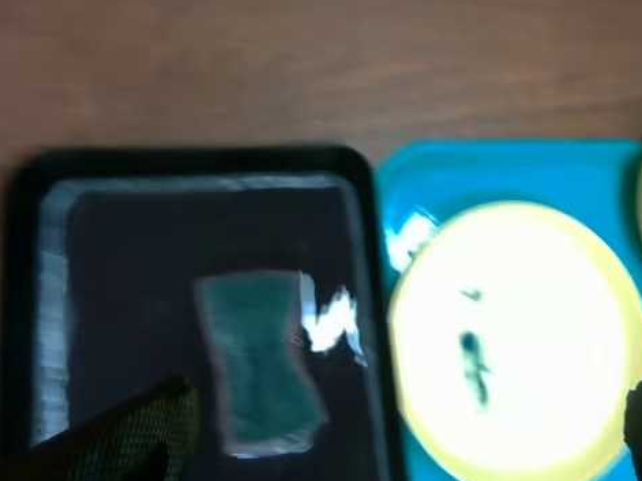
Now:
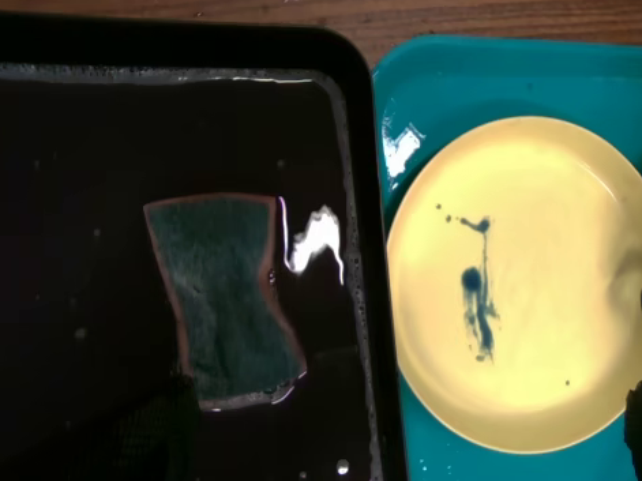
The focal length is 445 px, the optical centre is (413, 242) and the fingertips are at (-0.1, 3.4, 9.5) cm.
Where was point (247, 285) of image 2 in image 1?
[278, 345]
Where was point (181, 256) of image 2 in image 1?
[227, 320]
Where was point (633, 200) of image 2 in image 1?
[605, 268]
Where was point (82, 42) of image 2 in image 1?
[165, 164]
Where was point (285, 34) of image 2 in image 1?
[312, 151]
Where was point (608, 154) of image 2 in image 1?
[578, 231]
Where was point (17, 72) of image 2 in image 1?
[115, 188]
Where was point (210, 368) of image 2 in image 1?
[247, 415]
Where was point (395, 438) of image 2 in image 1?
[399, 474]
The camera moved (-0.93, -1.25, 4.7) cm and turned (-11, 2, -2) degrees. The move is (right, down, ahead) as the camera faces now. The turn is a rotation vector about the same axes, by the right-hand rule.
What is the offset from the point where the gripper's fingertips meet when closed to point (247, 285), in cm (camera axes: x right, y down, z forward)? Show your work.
Match in image 1: (278, 345)
Lens distortion: small
Corrected for the turn = (278, 345) rotated by (11, -2, 2) degrees = (262, 254)
Parallax in y = 254 − 285 = -31 px
Pixels from centre = 254 − 242 = 12 px
Depth = (focal length × move down − pixels from centre × move ahead) ÷ parallax = (445 × (-1.25) − 12 × 4.7) ÷ (-31) = (-556.25 − 56.4) ÷ (-31) = -612.65 ÷ (-31) = 19.8 cm
Right of the camera = (x − centre x) × depth ÷ focal length = (247 − 413) × 19.8 ÷ 445 = -7.4 cm
Down from the camera = (y − centre y) × depth ÷ focal length = (285 − 242) × 19.8 ÷ 445 = 1.9 cm
Offset = (right, down, depth) − fingertips = (-7.4, 1.9, 19.8) − (-0.1, 3.4, 9.5) = (-7.3, -1.5, 10.3) cm
If I closed now, would that point be between the fingertips? no
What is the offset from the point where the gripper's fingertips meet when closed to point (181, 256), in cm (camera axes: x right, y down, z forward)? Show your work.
Match in image 1: (227, 320)
Lens distortion: small
Corrected for the turn = (227, 320) rotated by (11, -2, 2) degrees = (210, 228)
Parallax in x = 210 − 181 = 29 px
Pixels from centre = 210 − 413 = -203 px
Depth = (focal length × move right − pixels from centre × move ahead) ÷ parallax = (445 × (-0.93) − (-203) × 4.7) ÷ 29 = (-413.85 − (-954.1)) ÷ 29 = 540.25 ÷ 29 = 18.6 cm
Right of the camera = (x − centre x) × depth ÷ focal length = (181 − 413) × 18.6 ÷ 445 = -9.7 cm
Down from the camera = (y − centre y) × depth ÷ focal length = (256 − 242) × 18.6 ÷ 445 = 0.6 cm
Offset = (right, down, depth) − fingertips = (-9.7, 0.6, 18.6) − (-0.1, 3.4, 9.5) = (-9.6, -2.8, 9.1) cm
If I closed now, would that point be between the fingertips? no
